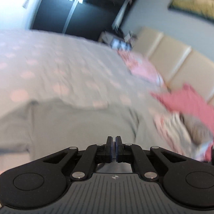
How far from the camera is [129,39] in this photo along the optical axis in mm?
1771

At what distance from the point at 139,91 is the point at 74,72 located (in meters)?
0.435

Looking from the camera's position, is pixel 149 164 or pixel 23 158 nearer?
pixel 149 164

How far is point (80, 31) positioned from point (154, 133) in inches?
89.41

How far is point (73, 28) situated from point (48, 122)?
7.328 feet

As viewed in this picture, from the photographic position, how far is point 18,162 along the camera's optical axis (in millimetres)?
218

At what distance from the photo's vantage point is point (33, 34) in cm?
93.9

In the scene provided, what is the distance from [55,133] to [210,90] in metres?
1.130

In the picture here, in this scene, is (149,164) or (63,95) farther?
(63,95)

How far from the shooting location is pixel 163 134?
20.80 inches

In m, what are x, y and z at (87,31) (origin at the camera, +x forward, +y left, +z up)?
(2.038, 0.394, 1.453)

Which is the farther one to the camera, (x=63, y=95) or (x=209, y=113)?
(x=209, y=113)

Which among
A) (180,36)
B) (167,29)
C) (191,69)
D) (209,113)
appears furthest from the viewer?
(167,29)

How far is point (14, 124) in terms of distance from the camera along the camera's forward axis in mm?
281

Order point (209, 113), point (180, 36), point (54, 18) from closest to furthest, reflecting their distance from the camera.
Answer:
1. point (209, 113)
2. point (180, 36)
3. point (54, 18)

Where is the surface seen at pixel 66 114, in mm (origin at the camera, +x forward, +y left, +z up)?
(401, 136, -24)

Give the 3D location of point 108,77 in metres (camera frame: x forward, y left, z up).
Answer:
(0.767, -0.008, 0.184)

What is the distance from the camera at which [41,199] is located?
0.128 ft

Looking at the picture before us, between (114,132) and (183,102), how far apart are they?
625 millimetres

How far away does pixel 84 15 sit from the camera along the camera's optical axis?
1.804 meters

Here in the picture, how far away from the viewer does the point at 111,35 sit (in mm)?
1775

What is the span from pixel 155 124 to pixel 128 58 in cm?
88.3

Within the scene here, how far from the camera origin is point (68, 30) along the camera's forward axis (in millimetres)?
1902
